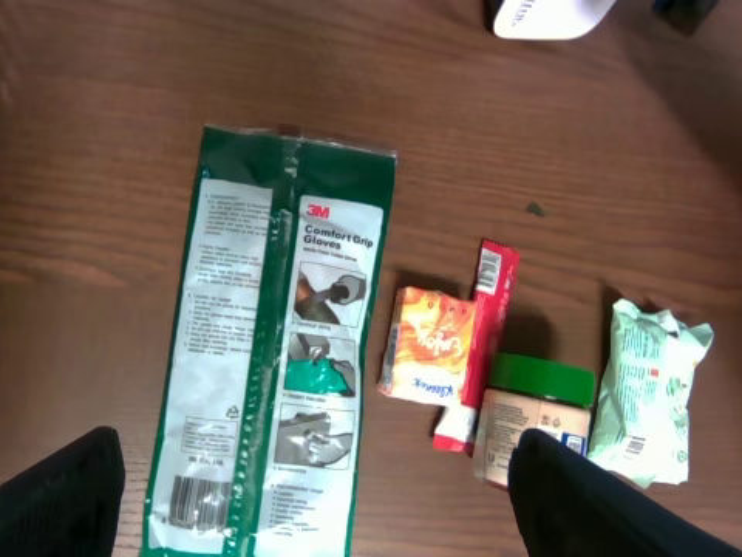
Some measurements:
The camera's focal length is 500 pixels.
Should the camera swing left or right to carry the jar near column 541, row 392 away from the centre of the view? Left
From the wrist camera's view, on which side of the gripper, right or left, could another object sit without sharing the jar near column 541, row 392's side? Left
